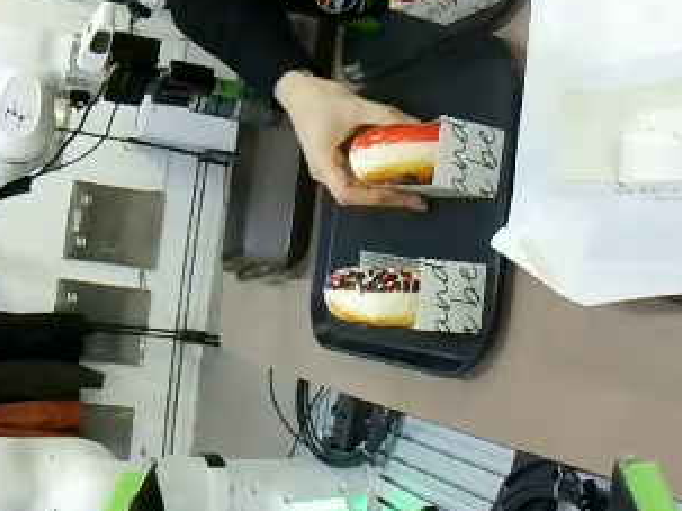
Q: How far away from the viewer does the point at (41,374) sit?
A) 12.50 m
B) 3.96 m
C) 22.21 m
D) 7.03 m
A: B
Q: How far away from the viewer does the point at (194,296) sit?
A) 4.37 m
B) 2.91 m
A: A
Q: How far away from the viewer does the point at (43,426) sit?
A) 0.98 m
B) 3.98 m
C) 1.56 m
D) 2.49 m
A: B
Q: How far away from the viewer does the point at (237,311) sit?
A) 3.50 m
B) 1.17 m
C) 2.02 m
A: B
